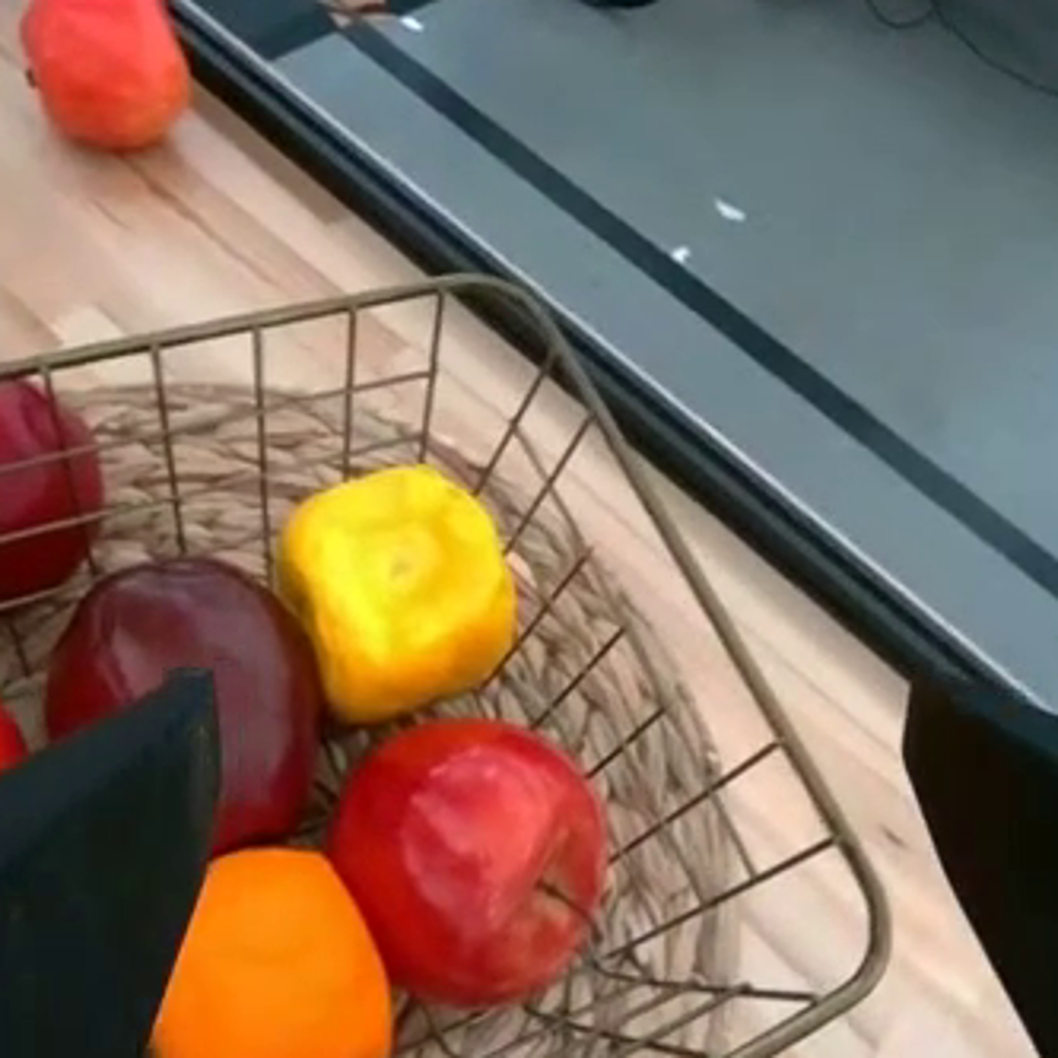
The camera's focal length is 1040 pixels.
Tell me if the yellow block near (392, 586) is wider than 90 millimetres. No
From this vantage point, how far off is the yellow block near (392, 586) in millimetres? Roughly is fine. 312 millimetres
